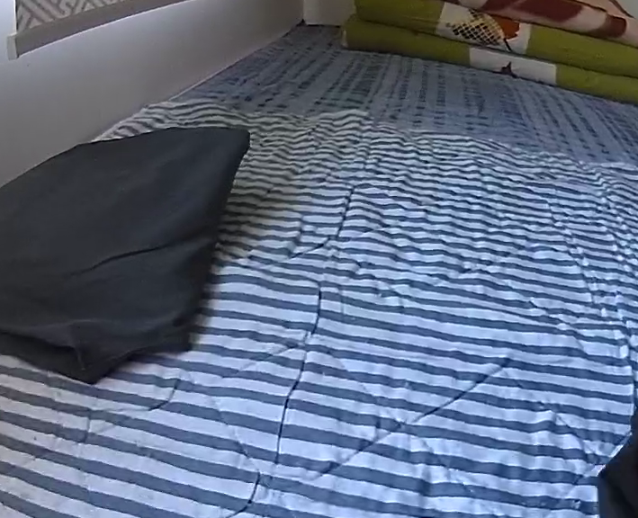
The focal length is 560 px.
Distance from camera to the spot at (537, 442): does it exceed 0.95 metres? Answer yes or no.
Answer: No
From the camera, how far is the spot at (304, 58) (m)?
Answer: Somewhere near 1.481 metres.
If you measured straight from the spot at (460, 47) to the spot at (40, 322) with a ruler, what would you get (m)?
Answer: Approximately 1.446 metres.
How far is the spot at (628, 364) from me, looking through this camera (m)?
Answer: I'd estimate 0.468 metres.
how far away is the spot at (40, 322) from the camera in this shot
[m]
Answer: That's 0.453 metres.
depth of the spot at (516, 4)
[m]
Answer: About 1.451 metres from the camera.
What is the distance between the camera and the spot at (199, 244) (m)?
Answer: 0.551 metres or so.
At what distance from the camera does the spot at (460, 47) appear (m)?
Answer: Maybe 1.539 metres.
